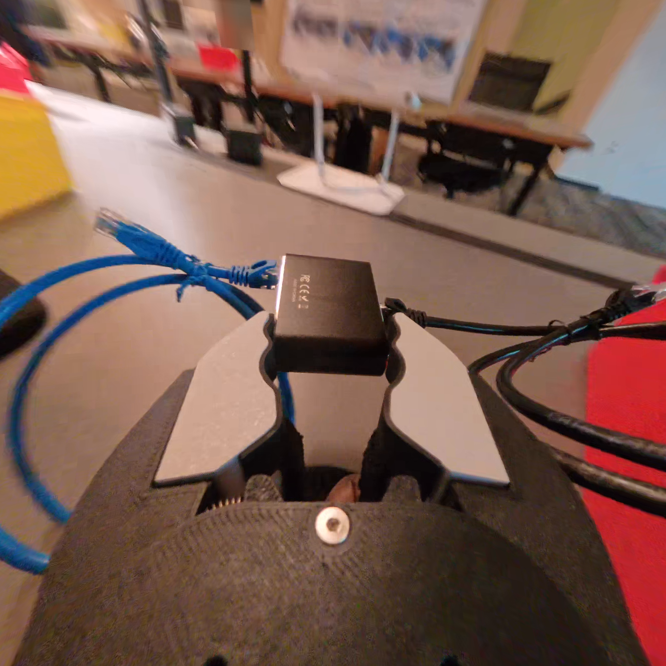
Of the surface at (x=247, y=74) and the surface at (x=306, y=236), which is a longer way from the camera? surface at (x=247, y=74)
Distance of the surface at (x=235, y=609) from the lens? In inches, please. 1.6
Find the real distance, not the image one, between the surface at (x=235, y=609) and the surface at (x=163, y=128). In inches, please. 37.4
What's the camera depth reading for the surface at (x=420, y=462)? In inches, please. 2.6
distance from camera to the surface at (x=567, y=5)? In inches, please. 128.6
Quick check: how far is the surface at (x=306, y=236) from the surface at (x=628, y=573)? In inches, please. 16.6
